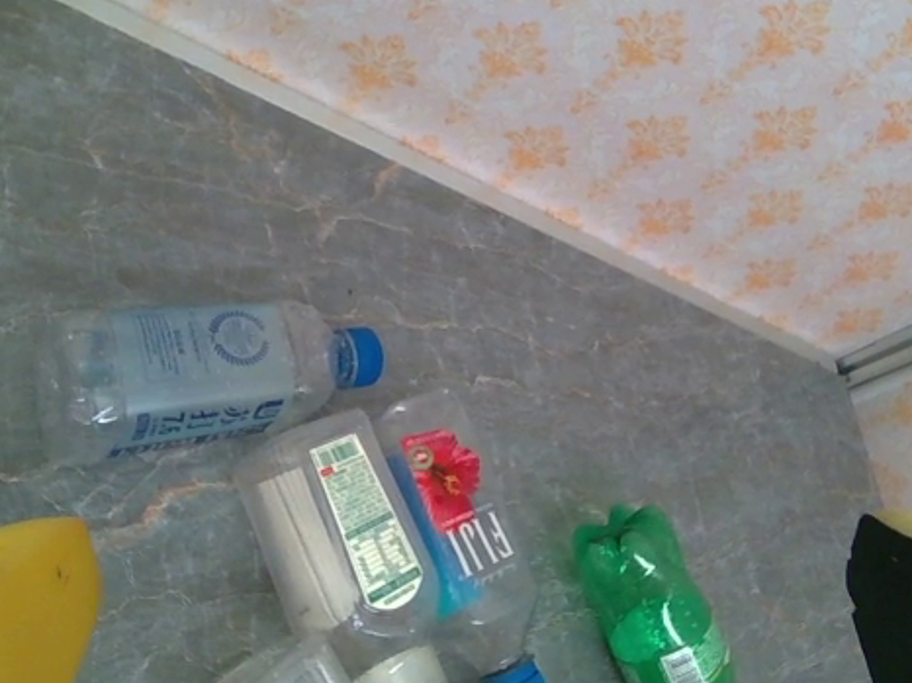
* **the green bottle located at 666,640 offset from gripper (L/R):** Right 10.8 centimetres.
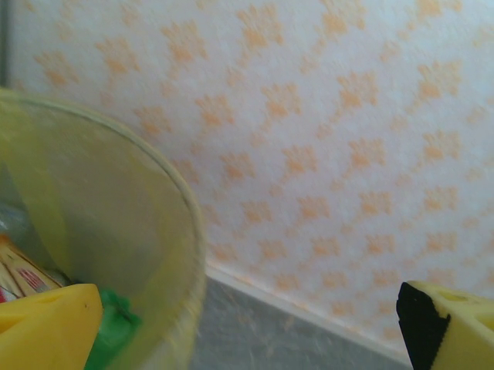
* **the bin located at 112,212 offset from gripper (L/R):** Left 15.0 centimetres.
